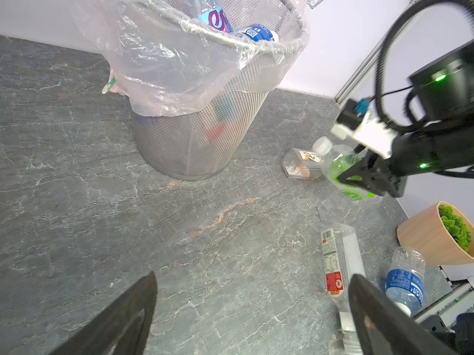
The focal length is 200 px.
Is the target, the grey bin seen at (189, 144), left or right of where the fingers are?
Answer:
Left.
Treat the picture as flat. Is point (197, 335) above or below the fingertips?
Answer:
Below.
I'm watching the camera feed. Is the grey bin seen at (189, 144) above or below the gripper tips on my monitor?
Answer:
Above.
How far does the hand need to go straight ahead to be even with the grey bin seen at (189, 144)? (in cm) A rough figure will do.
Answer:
25cm.
